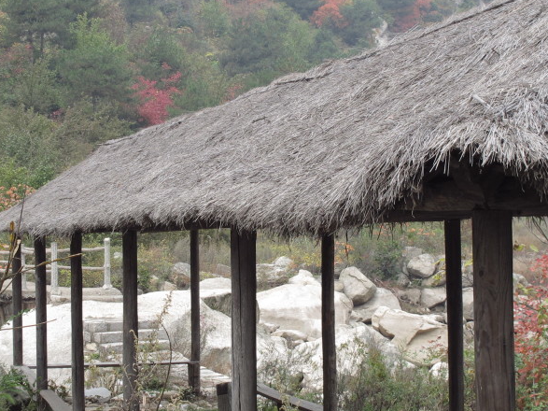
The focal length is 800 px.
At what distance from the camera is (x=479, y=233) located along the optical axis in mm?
3492

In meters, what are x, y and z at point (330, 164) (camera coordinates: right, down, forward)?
(0.28, -0.20, 4.03)

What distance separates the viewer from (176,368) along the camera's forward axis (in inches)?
461

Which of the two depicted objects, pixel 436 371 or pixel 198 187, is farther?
pixel 436 371

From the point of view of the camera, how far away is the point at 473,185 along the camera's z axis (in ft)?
11.1

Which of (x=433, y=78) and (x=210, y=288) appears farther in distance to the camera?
(x=210, y=288)

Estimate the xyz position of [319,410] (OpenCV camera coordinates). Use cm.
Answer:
(43, 195, 768)

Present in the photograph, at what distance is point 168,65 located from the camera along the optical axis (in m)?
29.8

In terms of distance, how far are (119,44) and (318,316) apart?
19.3m

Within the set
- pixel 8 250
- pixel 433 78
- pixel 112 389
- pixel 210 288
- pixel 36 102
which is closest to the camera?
pixel 8 250

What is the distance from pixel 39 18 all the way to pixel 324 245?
24584mm

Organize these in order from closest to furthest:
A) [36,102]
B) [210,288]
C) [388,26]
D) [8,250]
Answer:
[8,250]
[210,288]
[36,102]
[388,26]

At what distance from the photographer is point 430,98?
4.17 metres

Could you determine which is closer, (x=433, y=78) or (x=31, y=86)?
(x=433, y=78)

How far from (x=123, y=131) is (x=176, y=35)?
11.5 m

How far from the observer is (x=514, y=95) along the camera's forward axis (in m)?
3.37

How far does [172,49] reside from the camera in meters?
29.7

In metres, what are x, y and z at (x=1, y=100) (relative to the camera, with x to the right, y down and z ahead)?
(-9.10, -3.51, 26.47)

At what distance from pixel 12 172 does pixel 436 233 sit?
12020 millimetres

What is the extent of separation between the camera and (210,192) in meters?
4.81

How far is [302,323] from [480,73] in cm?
1159

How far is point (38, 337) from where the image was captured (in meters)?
9.12

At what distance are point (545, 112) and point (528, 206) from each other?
17.3 inches
